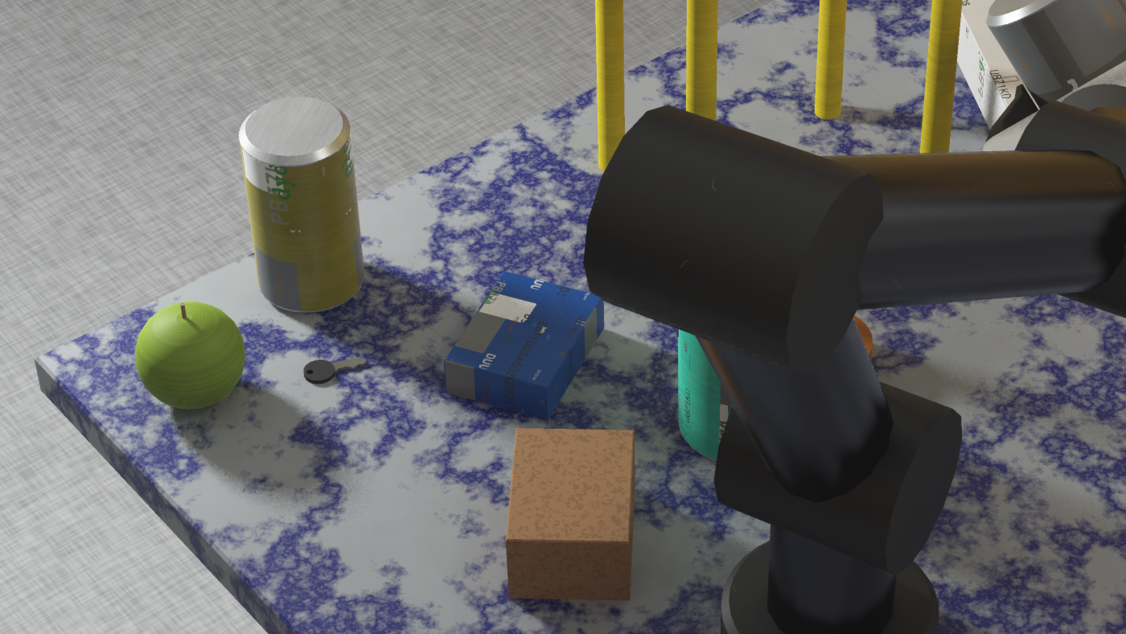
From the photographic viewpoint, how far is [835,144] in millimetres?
1753

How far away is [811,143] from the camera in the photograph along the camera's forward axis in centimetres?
175.4

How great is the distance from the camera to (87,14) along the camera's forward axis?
123.75 inches

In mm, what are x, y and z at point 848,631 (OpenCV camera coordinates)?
(146, 162, 1369)

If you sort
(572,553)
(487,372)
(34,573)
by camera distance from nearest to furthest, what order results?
(572,553) → (487,372) → (34,573)

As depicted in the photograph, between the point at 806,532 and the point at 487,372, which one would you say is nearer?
the point at 806,532

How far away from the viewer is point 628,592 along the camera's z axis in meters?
1.45

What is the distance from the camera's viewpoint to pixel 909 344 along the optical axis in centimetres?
160.4

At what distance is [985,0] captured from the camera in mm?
1802

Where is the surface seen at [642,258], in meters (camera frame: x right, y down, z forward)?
(0.032, -0.024, 1.083)

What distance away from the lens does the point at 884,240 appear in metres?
1.12

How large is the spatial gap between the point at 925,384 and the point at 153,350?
453mm

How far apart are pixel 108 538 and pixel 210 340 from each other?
100.0 cm

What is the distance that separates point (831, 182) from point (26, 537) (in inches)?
62.26

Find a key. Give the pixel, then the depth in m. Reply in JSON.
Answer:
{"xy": [329, 369], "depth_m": 1.595}

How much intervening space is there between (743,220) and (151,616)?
4.805ft

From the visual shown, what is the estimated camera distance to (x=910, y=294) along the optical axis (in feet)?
3.77

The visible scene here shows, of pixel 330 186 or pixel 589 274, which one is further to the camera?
pixel 330 186
